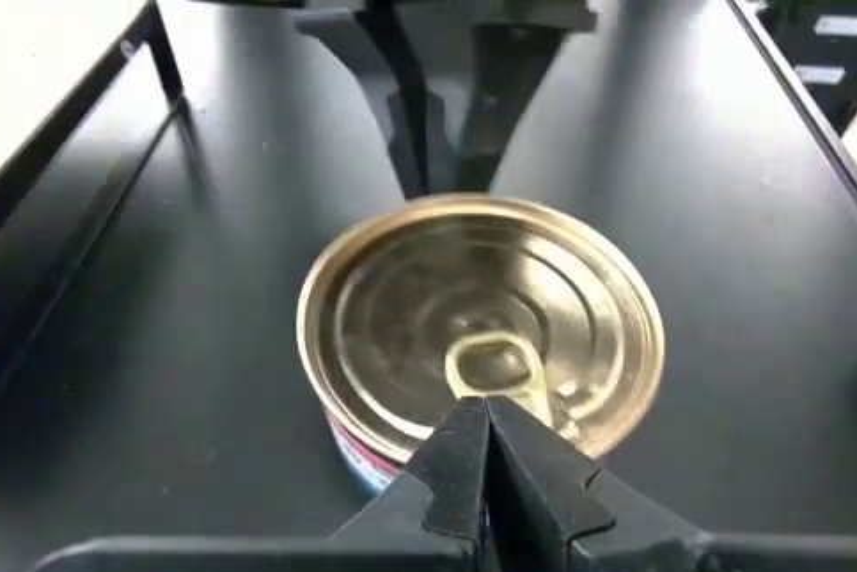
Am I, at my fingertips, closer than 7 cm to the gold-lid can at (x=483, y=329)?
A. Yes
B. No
A.
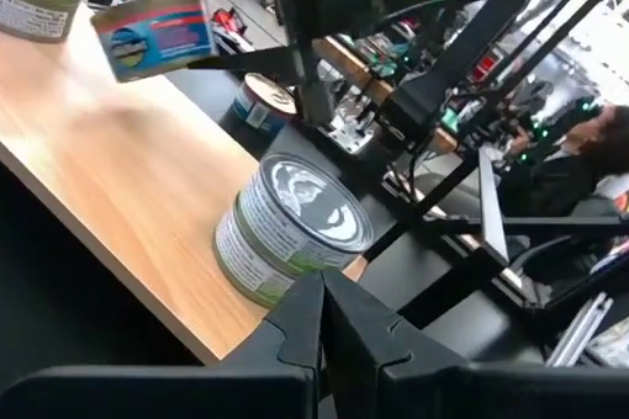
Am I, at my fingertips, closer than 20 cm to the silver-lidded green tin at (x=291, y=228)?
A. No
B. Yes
B.
